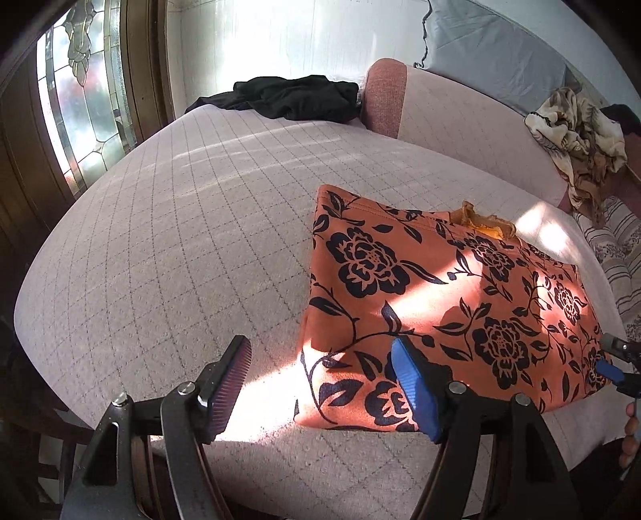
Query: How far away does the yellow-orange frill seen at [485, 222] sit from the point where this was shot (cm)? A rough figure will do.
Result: That's 31 cm.
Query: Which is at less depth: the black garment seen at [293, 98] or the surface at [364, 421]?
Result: It looks like the surface at [364, 421] is nearer.
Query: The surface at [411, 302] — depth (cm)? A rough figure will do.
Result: That's 20 cm.
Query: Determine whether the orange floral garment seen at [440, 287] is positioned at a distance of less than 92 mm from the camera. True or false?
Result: False.
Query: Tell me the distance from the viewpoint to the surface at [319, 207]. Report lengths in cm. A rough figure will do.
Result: Roughly 24 cm.
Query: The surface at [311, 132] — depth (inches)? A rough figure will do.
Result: That's 18 in.
